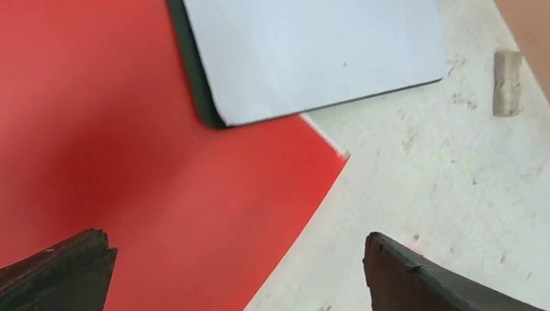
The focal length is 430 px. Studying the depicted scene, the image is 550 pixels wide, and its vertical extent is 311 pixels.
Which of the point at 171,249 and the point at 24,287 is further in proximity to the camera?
the point at 171,249

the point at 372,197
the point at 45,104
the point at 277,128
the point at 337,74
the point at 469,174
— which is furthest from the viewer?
the point at 469,174

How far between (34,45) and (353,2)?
0.211m

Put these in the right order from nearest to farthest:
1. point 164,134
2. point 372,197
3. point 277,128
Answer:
1. point 164,134
2. point 277,128
3. point 372,197

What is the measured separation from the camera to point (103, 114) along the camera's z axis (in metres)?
0.229

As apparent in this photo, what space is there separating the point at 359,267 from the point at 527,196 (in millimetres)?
197

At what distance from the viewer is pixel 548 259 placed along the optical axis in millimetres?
426

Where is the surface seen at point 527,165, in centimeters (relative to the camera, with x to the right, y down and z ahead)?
(23.2, 1.0, 41.0)

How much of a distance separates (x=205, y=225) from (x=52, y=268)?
0.156 meters

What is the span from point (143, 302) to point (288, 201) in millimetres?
108

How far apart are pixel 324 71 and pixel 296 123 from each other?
1.76 inches

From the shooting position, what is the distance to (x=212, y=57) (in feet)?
0.814

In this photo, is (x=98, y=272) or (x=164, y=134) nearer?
(x=98, y=272)

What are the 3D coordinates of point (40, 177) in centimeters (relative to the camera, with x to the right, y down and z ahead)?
(-12.2, 1.2, 21.7)

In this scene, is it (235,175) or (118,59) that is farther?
(235,175)

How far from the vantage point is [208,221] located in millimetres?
257

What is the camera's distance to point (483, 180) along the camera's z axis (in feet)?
1.255

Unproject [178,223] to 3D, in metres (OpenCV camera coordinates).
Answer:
(-0.057, 0.040, 0.249)

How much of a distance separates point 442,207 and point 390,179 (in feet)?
0.198

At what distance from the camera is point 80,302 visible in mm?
116

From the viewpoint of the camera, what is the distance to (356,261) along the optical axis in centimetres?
32.1

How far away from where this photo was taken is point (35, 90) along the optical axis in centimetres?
21.5

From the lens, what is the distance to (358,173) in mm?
322
